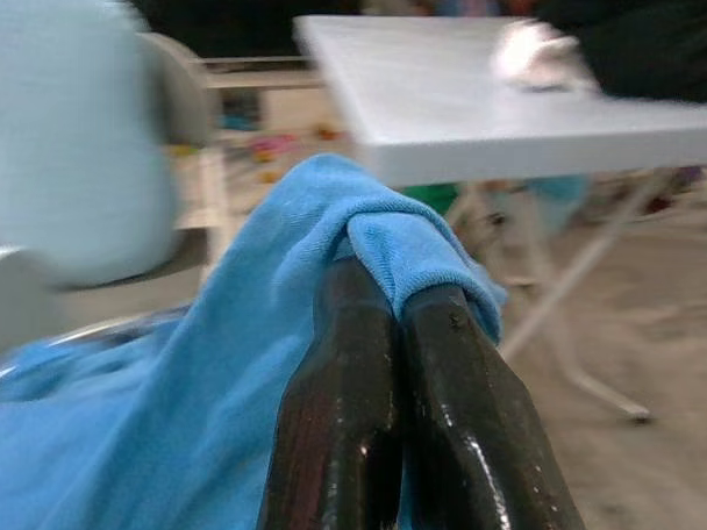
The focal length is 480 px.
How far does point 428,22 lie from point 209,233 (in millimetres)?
583

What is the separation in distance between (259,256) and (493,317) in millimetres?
60

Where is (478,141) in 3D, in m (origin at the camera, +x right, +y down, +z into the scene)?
(0.112, -0.111, 0.420)

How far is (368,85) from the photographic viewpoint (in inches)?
20.76

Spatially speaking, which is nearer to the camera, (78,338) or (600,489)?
(78,338)

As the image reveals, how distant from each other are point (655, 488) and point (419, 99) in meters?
0.875

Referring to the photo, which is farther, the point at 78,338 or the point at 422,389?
the point at 78,338

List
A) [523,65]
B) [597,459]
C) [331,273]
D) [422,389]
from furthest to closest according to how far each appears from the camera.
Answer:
[597,459]
[523,65]
[331,273]
[422,389]

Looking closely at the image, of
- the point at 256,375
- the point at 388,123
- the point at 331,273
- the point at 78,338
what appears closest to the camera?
the point at 331,273

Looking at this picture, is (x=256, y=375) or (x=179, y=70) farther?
(x=179, y=70)

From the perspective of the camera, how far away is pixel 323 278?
3.45 inches

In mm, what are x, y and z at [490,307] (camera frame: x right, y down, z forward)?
(24, 8, 83)

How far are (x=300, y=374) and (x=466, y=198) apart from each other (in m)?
1.021

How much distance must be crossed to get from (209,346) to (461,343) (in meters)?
0.074

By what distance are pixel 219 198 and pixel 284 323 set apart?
736mm

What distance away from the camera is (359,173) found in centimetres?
12.2

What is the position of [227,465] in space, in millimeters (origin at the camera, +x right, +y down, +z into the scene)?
(-28, 45, 106)

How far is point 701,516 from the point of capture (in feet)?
2.770

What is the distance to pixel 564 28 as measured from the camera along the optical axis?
1.773 ft

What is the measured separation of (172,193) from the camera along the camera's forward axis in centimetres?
75.9

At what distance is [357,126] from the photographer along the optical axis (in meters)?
0.451

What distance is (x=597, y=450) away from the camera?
944mm

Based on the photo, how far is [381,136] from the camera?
412mm
